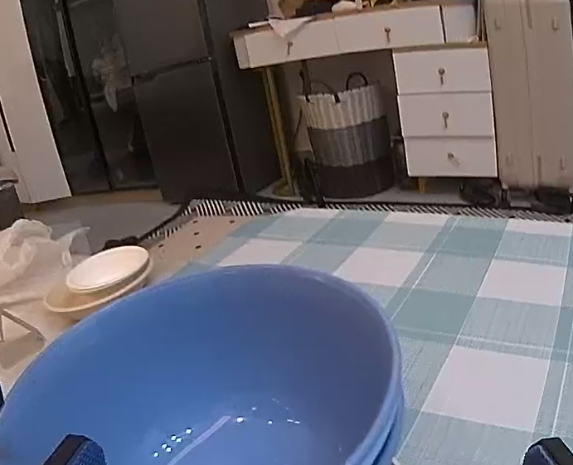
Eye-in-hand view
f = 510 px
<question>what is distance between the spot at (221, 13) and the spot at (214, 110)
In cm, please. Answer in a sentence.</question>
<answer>Going straight from the spot at (221, 13) to the spot at (214, 110) covers 45 cm.</answer>
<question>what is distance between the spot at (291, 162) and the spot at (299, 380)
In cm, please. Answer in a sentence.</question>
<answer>Going straight from the spot at (291, 162) to the spot at (299, 380) covers 223 cm.</answer>
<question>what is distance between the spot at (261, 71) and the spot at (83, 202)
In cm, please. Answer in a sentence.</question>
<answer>Going straight from the spot at (261, 71) to the spot at (83, 202) covers 158 cm.</answer>
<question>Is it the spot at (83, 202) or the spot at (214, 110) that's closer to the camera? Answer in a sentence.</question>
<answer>Between the spot at (83, 202) and the spot at (214, 110), the one that comes first in depth is the spot at (214, 110).</answer>
